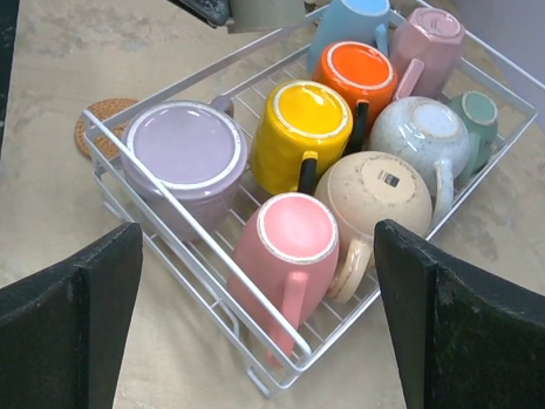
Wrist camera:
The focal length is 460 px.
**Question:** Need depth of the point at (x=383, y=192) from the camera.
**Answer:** 37.0 cm

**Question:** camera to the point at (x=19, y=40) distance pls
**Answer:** 57.3 cm

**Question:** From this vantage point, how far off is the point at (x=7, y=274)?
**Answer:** 41.6 cm

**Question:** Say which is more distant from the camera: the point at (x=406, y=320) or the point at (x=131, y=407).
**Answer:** the point at (x=131, y=407)

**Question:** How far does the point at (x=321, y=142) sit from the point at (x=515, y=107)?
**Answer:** 27.2 cm

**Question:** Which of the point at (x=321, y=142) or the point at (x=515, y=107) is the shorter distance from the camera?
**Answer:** the point at (x=321, y=142)

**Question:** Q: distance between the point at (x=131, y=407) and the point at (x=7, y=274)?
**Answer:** 16.7 cm

